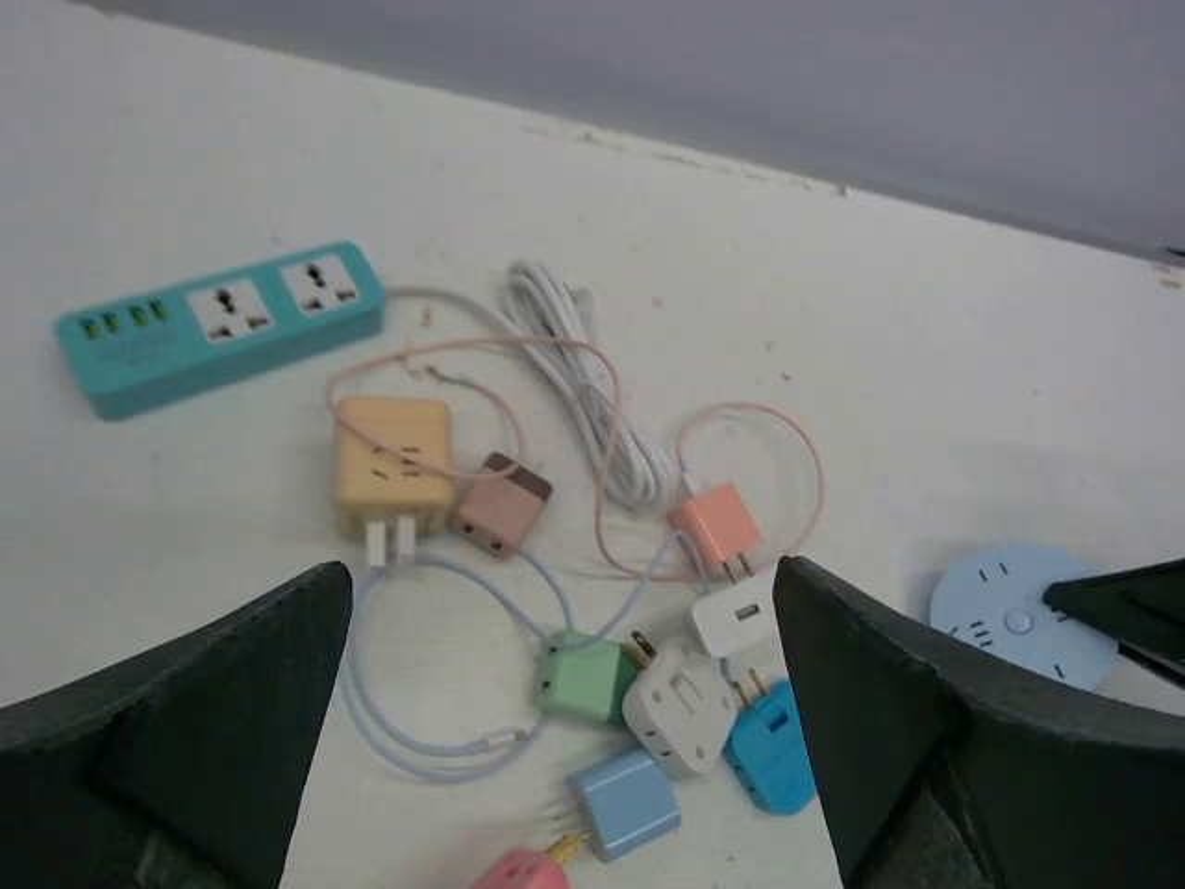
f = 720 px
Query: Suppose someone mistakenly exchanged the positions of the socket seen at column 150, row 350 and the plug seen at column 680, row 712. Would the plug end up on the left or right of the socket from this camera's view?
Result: left
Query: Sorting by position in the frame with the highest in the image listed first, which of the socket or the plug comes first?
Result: the socket
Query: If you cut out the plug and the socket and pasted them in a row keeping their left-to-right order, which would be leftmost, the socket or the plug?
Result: the socket
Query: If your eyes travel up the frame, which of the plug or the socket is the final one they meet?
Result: the socket
